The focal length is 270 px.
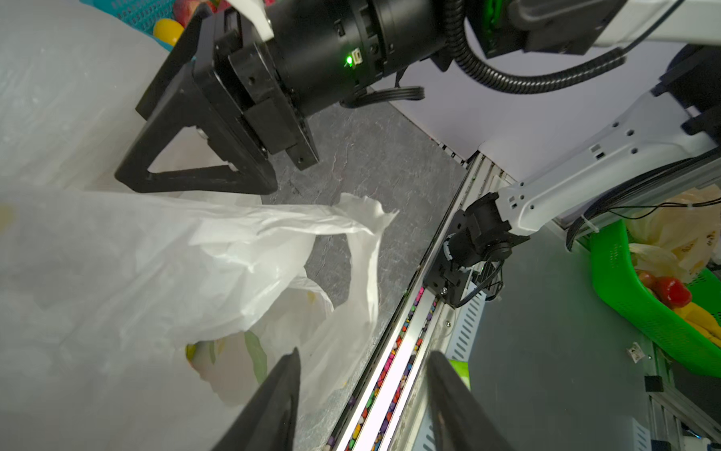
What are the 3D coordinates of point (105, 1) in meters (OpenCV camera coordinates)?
(-0.358, -0.294, 0.364)

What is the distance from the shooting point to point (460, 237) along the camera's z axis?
48.2 cm

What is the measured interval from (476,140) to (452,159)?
0.099m

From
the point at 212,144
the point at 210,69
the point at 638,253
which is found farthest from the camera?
the point at 638,253

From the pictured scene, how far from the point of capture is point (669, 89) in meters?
0.259

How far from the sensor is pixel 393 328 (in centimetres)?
42.3

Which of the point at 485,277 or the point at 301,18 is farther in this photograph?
the point at 485,277

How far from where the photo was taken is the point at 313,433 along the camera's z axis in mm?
329

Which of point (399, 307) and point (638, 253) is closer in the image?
point (399, 307)

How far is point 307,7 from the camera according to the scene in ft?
0.426

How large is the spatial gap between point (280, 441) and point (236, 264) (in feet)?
0.177

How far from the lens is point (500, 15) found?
0.130 metres

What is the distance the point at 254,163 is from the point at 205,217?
0.164 feet

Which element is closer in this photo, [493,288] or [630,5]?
[630,5]

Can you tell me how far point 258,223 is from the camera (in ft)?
0.328

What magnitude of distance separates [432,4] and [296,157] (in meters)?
0.101

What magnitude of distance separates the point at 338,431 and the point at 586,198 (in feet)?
1.337

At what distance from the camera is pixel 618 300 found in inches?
23.29

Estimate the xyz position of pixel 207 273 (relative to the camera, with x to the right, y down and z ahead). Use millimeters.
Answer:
(-56, 16, 100)

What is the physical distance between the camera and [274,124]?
129 mm

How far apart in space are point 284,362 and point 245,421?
2.2 cm

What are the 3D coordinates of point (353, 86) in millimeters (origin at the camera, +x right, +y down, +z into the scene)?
(-4, -74, 151)

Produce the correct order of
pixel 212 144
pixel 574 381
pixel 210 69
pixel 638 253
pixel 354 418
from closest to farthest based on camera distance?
pixel 210 69, pixel 212 144, pixel 354 418, pixel 574 381, pixel 638 253
